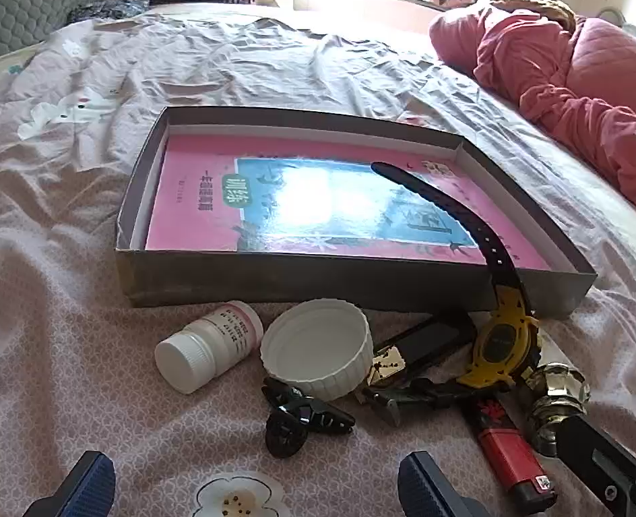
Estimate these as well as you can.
Input: Do you think pixel (232,224) or the red lighter at (510,455) is closer to the camera?
Output: The red lighter at (510,455).
Input: dist the shallow grey box at (348,287) to the red lighter at (510,455)?
Output: 114 mm.
Input: quick q: pixel (56,501) farther from cam than the white pill bottle at (207,348)?
Output: No.
Input: closest to cam between the black clip at (298,415) and the white lid at (318,348)?
Output: The black clip.
Input: I want to know how far the pink book at (335,206) is from the camera.
Output: 295 mm.
